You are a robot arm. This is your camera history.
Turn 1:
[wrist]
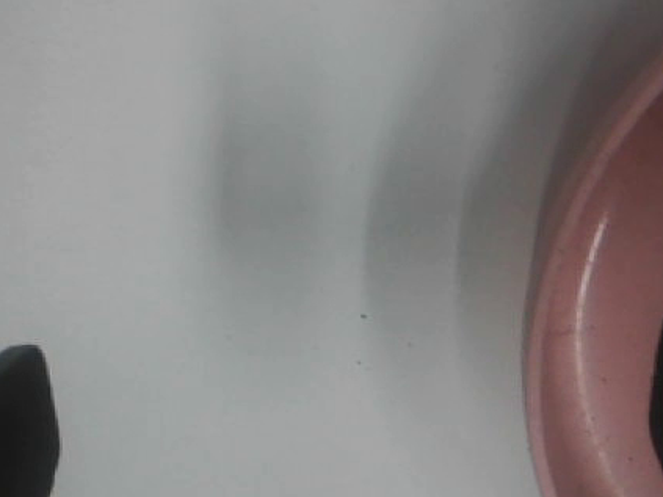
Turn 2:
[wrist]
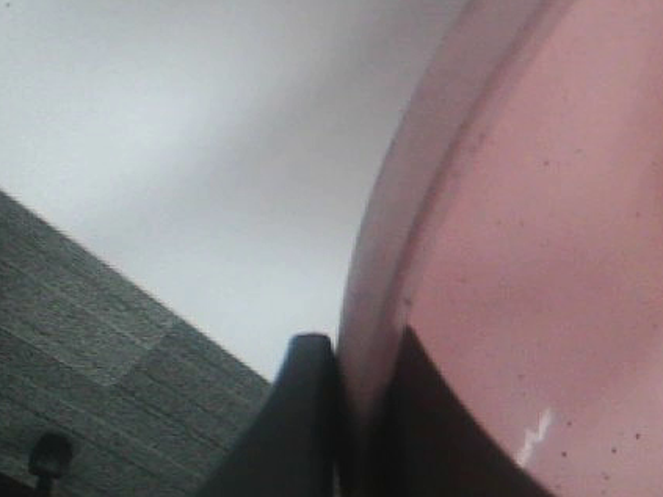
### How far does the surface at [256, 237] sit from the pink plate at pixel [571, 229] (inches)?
4

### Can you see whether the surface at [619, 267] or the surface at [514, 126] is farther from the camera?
surface at [619, 267]

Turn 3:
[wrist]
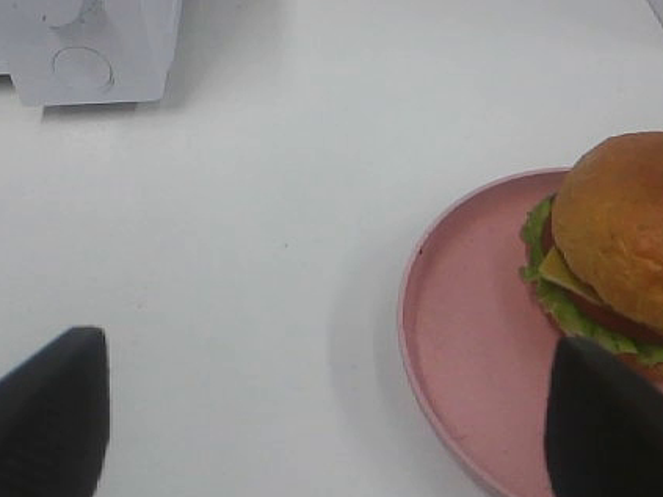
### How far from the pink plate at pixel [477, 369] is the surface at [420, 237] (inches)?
3

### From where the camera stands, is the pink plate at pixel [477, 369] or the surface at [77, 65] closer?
pink plate at pixel [477, 369]

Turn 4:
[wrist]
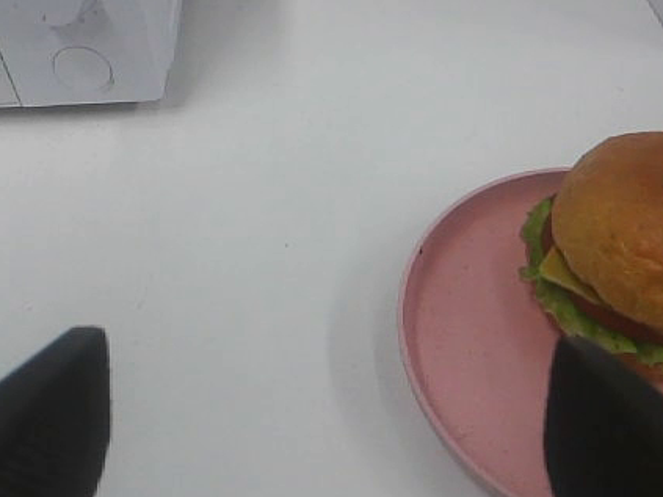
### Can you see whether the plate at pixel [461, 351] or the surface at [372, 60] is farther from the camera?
surface at [372, 60]

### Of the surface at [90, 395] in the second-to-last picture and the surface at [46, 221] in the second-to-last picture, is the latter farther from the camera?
yes

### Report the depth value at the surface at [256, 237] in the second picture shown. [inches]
8

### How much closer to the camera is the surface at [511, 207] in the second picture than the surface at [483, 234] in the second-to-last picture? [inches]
12

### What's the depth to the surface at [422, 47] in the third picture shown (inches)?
22

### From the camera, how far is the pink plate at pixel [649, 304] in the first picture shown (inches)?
7

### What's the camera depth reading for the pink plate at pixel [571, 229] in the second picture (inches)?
5

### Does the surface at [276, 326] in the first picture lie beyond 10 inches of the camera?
no

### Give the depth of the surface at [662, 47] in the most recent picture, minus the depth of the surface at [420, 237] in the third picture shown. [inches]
5

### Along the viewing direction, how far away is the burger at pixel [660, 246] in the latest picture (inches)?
13

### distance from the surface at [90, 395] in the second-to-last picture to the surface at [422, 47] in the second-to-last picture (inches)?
19

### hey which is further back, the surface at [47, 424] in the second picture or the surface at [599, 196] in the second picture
surface at [47, 424] in the second picture

